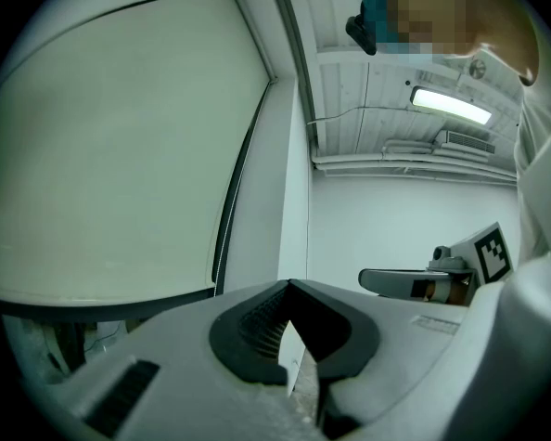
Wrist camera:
- please estimate depth for the spot at pixel x=386, y=280
- 12.0 cm
- How much more distant from the viewpoint is the spot at pixel x=218, y=175 than the spot at pixel x=406, y=279?
- 40.6 cm
- What distance separates the spot at pixel x=347, y=301 from the camera?
- 7.0 cm
